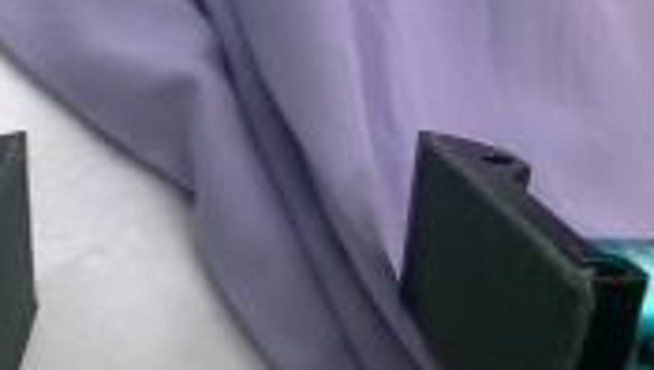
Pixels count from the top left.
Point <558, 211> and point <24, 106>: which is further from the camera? point <558, 211>
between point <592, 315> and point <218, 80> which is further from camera point <218, 80>
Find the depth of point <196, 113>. about 4.3 in
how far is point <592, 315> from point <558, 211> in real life about 2.8 in
